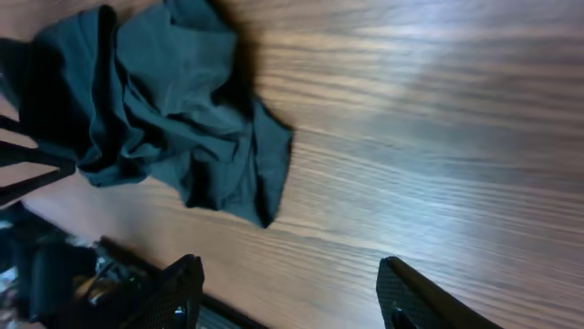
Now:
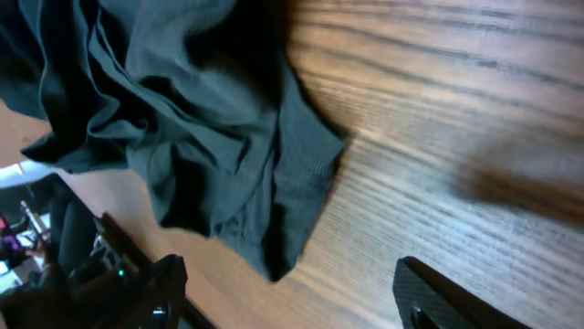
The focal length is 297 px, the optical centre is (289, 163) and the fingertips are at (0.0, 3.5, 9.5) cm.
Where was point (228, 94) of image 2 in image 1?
[226, 117]
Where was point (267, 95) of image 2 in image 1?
[246, 114]
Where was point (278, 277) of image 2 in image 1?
[267, 225]
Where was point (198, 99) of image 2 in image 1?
[205, 122]
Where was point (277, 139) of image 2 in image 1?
[254, 138]
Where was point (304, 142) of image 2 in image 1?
[270, 136]
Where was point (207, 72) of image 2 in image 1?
[219, 106]
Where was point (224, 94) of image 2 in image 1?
[223, 117]
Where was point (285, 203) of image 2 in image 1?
[264, 174]
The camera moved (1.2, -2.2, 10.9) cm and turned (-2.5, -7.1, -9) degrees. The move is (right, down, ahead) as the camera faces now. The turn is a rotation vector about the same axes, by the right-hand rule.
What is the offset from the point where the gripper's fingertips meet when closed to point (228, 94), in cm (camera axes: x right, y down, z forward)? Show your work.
Same point in image 1: (226, 117)
Lens distortion: small
With the camera's turn undone = (226, 117) rotated by (2.5, 7.1, 9) degrees = (272, 98)
Disparity in x = 272 - 228 = 44 px
Pixels from centre = 272 - 289 = -17 px
Depth = (focal length × move right - pixels from centre × move ahead) / disparity = (297 × 1.2 - (-17) × 10.9) / 44 = (356.4 - (-185.3)) / 44 = 541.7 / 44 = 12.3 cm
Right of the camera = (x - centre x) × depth / focal length = (228 - 289) × 12.3 / 297 = -2.5 cm
Down from the camera = (y - centre y) × depth / focal length = (94 - 163) × 12.3 / 297 = -2.9 cm
Offset = (right, down, depth) - fingertips = (-2.5, -2.9, 12.3) - (0.0, 3.5, 9.5) = (-2.5, -6.4, 2.8) cm
Between the fingers? no
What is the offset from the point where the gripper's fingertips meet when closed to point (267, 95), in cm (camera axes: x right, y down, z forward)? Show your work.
Same point in image 1: (246, 114)
Lens distortion: small
With the camera's turn undone = (246, 114) rotated by (2.5, 7.1, 9) degrees = (292, 98)
Disparity in x = 292 - 267 = 25 px
Pixels from centre = 292 - 289 = 3 px
Depth = (focal length × move right - pixels from centre × move ahead) / disparity = (297 × 1.2 - 3 × 10.9) / 25 = (356.4 - 32.7) / 25 = 323.7 / 25 = 12.9 cm
Right of the camera = (x - centre x) × depth / focal length = (267 - 289) × 12.9 / 297 = -1.0 cm
Down from the camera = (y - centre y) × depth / focal length = (95 - 163) × 12.9 / 297 = -3.0 cm
Offset = (right, down, depth) - fingertips = (-1.0, -3.0, 12.9) - (0.0, 3.5, 9.5) = (-1.0, -6.5, 3.4) cm
Between the fingers? no
